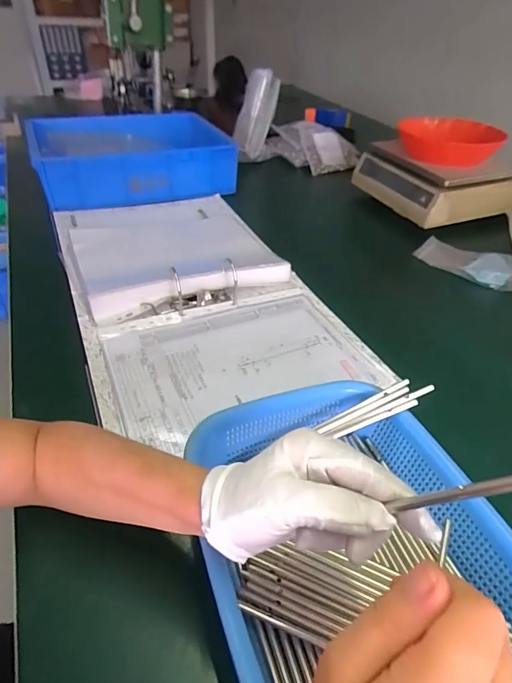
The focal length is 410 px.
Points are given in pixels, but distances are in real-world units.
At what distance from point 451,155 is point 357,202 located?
240 millimetres

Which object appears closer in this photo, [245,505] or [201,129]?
[245,505]

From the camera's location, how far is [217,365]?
1.649 ft

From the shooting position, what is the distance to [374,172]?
0.885 metres

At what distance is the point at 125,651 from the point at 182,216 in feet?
2.239

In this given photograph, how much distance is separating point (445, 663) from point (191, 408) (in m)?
0.345

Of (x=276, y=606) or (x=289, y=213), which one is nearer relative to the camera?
(x=276, y=606)

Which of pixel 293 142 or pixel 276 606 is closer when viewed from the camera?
pixel 276 606

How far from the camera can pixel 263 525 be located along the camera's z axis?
21.2cm

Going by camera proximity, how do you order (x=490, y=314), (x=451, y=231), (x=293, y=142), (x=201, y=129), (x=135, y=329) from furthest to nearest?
(x=293, y=142) → (x=201, y=129) → (x=451, y=231) → (x=490, y=314) → (x=135, y=329)

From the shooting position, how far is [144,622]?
33.0 cm

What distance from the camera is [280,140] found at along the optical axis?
1.076 m

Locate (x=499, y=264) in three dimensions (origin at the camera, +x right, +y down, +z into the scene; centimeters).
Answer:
(41.6, -13.2, 70.4)

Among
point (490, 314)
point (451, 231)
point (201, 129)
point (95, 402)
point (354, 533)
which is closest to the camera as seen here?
point (354, 533)

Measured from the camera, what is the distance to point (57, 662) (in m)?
0.307

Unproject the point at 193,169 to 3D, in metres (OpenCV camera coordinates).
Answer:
(-0.129, -0.355, 0.847)

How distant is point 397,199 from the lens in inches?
32.93

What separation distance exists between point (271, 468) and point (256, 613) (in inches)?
5.23

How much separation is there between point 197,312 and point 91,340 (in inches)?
5.57

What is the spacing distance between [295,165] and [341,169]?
4.59 inches

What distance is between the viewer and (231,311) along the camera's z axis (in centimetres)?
58.3

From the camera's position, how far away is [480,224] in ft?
2.802

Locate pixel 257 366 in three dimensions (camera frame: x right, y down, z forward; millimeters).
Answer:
(2, 30, 507)
